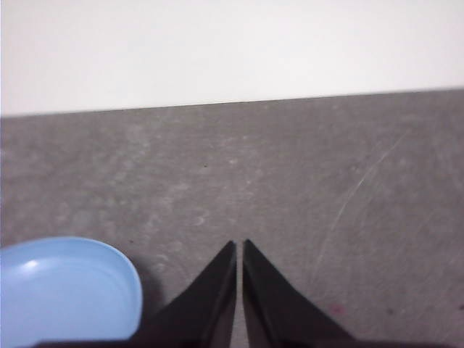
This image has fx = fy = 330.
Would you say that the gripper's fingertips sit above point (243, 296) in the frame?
Yes.

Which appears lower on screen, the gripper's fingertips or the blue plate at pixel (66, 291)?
The blue plate at pixel (66, 291) is lower in the image.

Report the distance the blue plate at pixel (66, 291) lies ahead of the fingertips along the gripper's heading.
Around 12.1 cm to go.

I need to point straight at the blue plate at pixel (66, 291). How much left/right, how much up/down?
Move 14.7 cm left and 12.4 cm down to align with the blue plate at pixel (66, 291).

